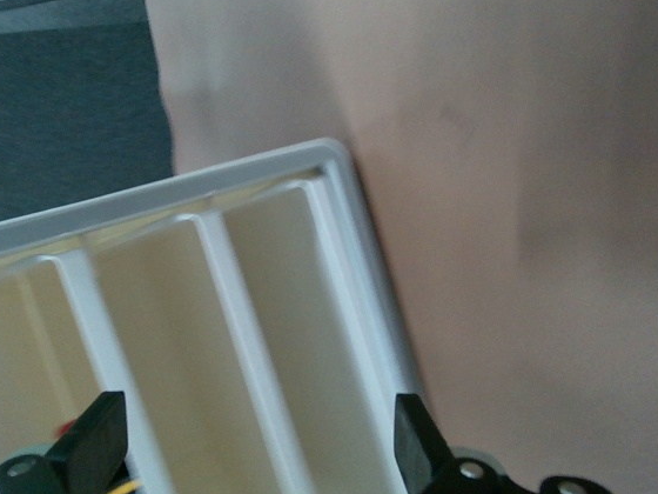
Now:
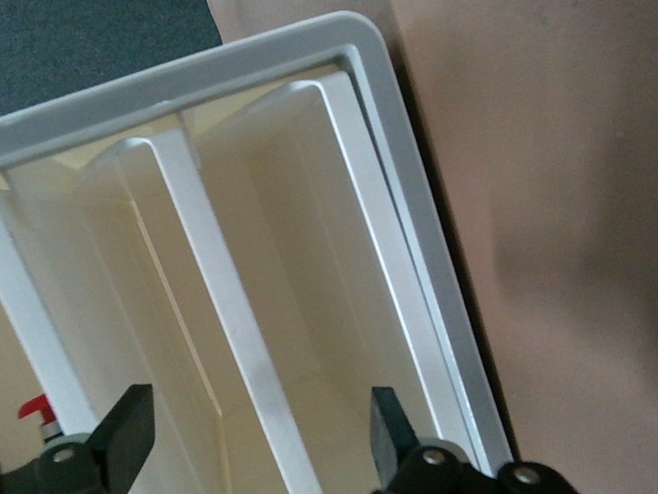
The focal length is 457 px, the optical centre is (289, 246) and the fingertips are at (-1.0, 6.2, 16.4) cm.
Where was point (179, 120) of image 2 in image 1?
[207, 203]
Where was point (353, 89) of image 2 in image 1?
[328, 191]
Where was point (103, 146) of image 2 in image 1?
[155, 218]
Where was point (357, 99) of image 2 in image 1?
[331, 197]
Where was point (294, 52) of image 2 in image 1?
[292, 162]
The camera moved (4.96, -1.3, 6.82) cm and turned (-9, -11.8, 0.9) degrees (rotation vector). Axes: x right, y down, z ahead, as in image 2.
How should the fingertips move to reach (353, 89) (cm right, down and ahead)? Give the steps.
Same point in image 1: (328, 191)
Lens distortion: small
Without the rotation = (328, 191) rotated by (9, 11.8, -0.9) degrees = (428, 111)
Shift in x = 428 - 353 = 75 px
Pixels from centre = 428 - 289 = 139 px
Depth = (focal length · move right - pixels from centre · move ahead) / shift = (457 · 4.96 - 139 · 6.82) / 75 = (2266.72 - 947.98) / 75 = 1318.74 / 75 = 17.6 cm
Right of the camera = (x - centre x) · depth / focal length = (353 - 289) · 17.6 / 457 = 2.5 cm
Down from the camera = (y - centre y) · depth / focal length = (89 - 246) · 17.6 / 457 = -6.0 cm
From the fingertips = (right, down, depth) - fingertips = (2.5, -6.0, 17.6) - (-1.0, 6.2, 16.4) = (3.5, -12.2, 1.2) cm
Would closing now pinch that exact spot? no
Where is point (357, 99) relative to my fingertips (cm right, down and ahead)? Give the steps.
Same point in image 1: (331, 197)
Lens distortion: small
Without the rotation = (331, 197) rotated by (9, 11.8, -0.9) degrees = (431, 117)
Shift in x = 431 - 357 = 74 px
Pixels from centre = 431 - 289 = 142 px
Depth = (focal length · move right - pixels from centre · move ahead) / shift = (457 · 4.96 - 142 · 6.82) / 74 = (2266.72 - 968.44) / 74 = 1298.28 / 74 = 17.5 cm
Right of the camera = (x - centre x) · depth / focal length = (357 - 289) · 17.5 / 457 = 2.6 cm
Down from the camera = (y - centre y) · depth / focal length = (99 - 246) · 17.5 / 457 = -5.6 cm
From the fingertips = (right, down, depth) - fingertips = (2.6, -5.6, 17.5) - (-1.0, 6.2, 16.4) = (3.6, -11.8, 1.1) cm
Would closing now pinch that exact spot? no
